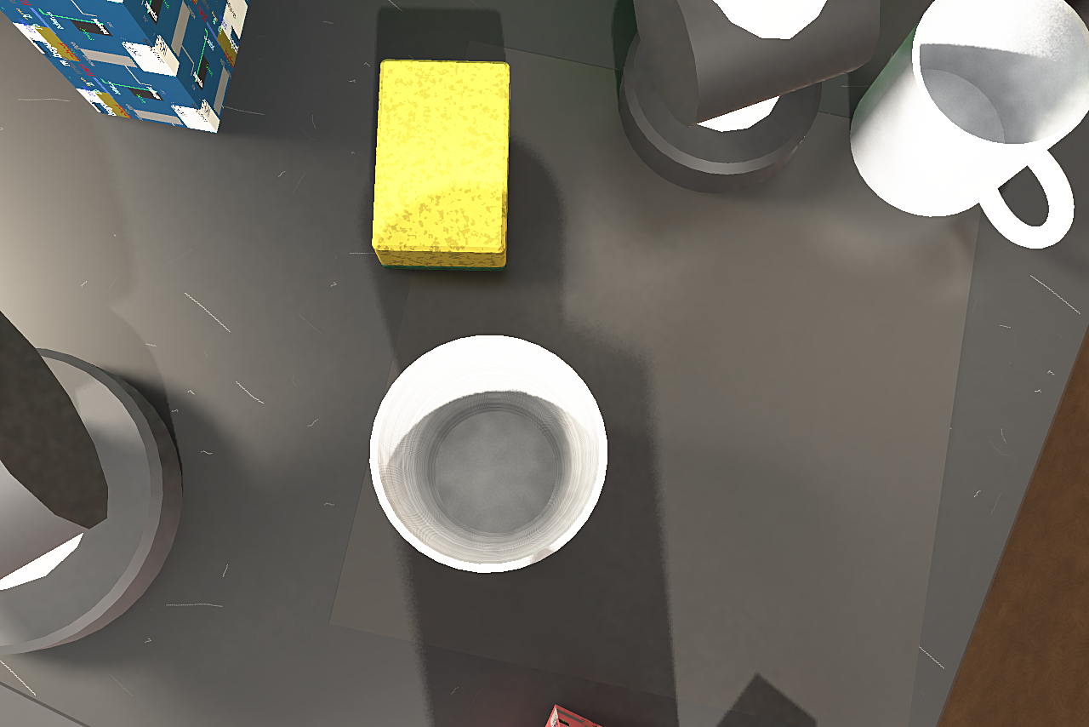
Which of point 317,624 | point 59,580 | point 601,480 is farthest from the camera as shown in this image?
point 317,624

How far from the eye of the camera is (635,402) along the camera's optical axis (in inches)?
20.08

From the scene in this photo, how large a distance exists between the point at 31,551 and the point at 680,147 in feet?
1.05

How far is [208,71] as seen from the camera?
0.51 metres

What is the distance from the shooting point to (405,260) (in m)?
0.50

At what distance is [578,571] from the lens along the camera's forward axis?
19.50 inches

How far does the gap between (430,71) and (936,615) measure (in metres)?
0.35

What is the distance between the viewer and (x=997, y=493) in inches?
19.92

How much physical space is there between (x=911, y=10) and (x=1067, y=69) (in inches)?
4.10

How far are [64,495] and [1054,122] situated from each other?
1.448 ft

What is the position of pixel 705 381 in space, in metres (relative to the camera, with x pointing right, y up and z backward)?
(0.078, -0.009, -0.513)

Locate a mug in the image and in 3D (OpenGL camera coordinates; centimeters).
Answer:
[987,94], at (22.5, 13.7, -53.6)

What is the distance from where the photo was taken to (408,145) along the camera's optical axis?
49.4cm

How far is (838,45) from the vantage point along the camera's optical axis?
16.73 inches

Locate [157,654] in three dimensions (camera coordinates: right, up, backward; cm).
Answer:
(-17.8, -13.4, -48.6)

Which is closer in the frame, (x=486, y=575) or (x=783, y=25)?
(x=783, y=25)

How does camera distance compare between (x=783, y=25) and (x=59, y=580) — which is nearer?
(x=783, y=25)

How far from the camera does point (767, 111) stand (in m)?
0.49
